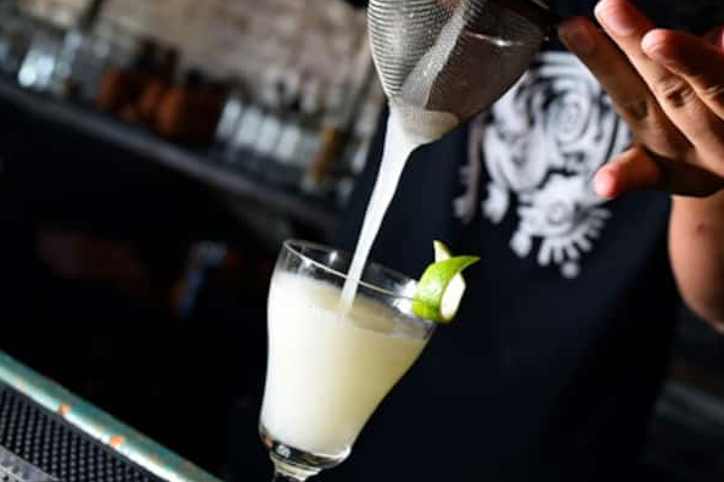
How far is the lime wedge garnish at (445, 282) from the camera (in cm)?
91.3
